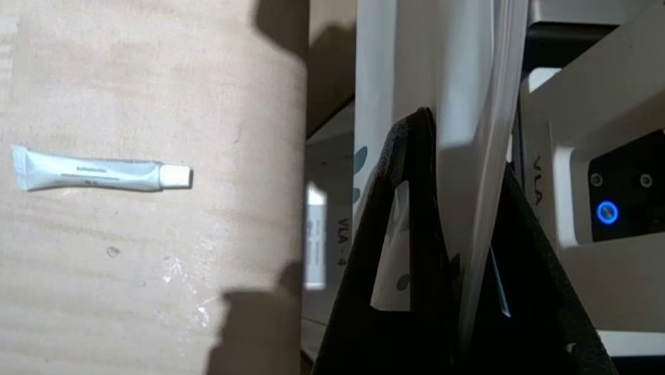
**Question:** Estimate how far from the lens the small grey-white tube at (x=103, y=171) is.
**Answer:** 0.267m

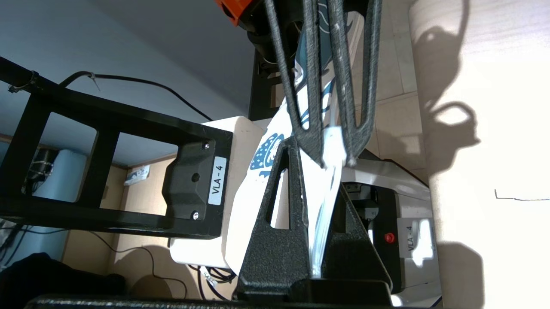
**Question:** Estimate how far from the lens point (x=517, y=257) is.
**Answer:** 0.222m

